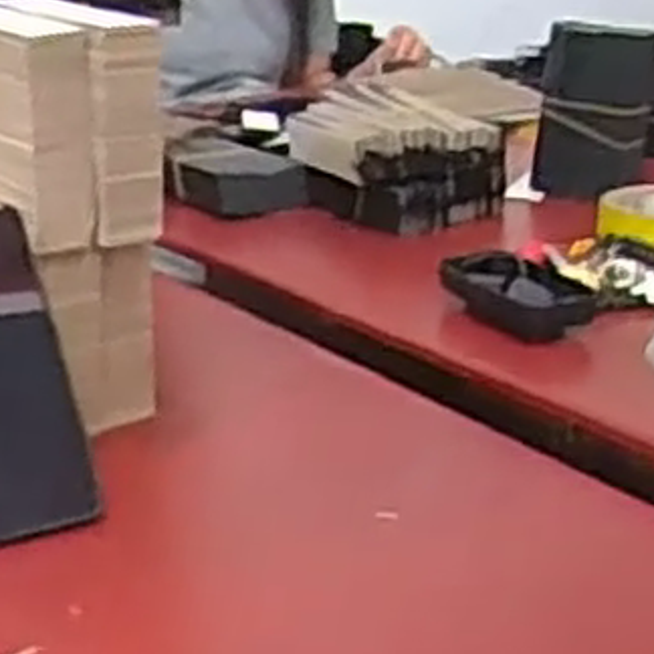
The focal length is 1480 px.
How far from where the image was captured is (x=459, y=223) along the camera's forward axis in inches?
43.16

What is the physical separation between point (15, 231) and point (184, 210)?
416mm

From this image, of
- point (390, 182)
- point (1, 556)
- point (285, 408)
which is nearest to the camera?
point (1, 556)

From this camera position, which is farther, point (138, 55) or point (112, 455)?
point (112, 455)

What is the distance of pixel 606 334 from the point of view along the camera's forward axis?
34.13 inches

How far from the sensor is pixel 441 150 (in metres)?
1.06

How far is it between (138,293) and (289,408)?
0.600ft

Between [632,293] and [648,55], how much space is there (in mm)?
277

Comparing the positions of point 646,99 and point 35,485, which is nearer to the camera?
point 35,485

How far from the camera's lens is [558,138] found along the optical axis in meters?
1.14

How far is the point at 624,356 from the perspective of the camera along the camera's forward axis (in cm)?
84.2

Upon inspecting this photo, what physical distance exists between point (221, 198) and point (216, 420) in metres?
0.23

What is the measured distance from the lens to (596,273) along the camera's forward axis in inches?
36.20

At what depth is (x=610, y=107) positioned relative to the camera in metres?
1.12

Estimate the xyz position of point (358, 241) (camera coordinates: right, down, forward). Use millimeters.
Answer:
(23, -61, 1080)

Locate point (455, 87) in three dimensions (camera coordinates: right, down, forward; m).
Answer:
(0.130, -0.241, 1.532)

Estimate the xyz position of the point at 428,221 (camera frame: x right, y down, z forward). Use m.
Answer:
(0.074, -0.076, 1.081)

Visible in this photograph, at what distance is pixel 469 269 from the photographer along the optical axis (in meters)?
0.89

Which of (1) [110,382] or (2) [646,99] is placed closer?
(1) [110,382]

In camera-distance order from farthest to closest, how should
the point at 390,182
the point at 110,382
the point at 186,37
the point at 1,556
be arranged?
the point at 186,37 → the point at 390,182 → the point at 110,382 → the point at 1,556

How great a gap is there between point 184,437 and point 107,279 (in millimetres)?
200

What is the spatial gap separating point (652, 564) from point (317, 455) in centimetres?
24.8

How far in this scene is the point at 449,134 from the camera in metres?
1.06
